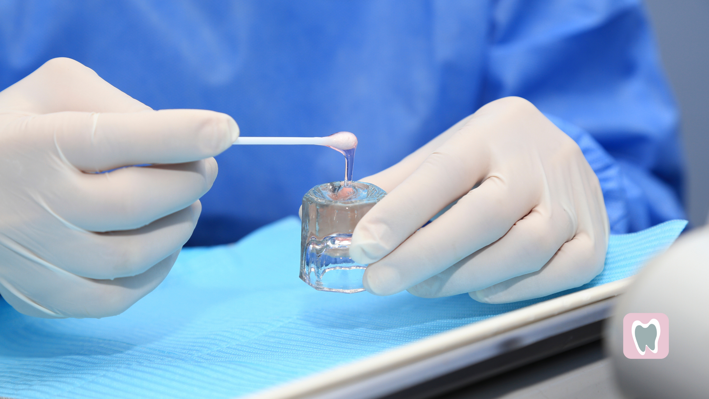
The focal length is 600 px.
estimated 3D distance, the white latex glove located at <487, 218> to the white plastic handle located at <282, 140>	70 millimetres
point-to-point distance the surface at <468, 165>–the cotton swab stick located at <328, 141>	48 millimetres
the cotton swab stick located at <328, 141> distance from viewpoint	201 millimetres
range the surface at <465, 161> to the surface at <473, 337>	83 millimetres
